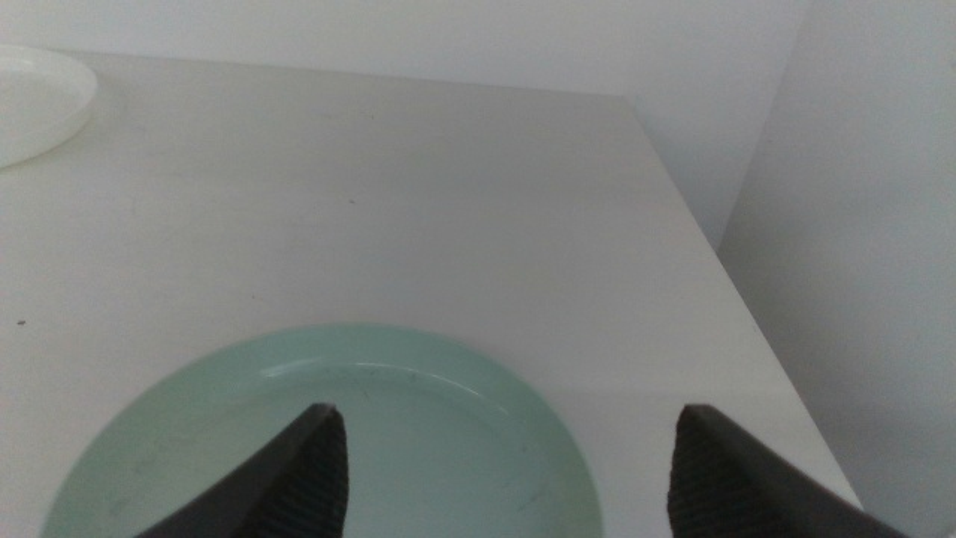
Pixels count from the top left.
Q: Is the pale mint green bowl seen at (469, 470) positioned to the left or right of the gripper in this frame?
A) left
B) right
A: A
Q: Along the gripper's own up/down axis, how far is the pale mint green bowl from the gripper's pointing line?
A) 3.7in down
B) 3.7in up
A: A
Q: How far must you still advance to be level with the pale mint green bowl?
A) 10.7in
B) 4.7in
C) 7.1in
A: B
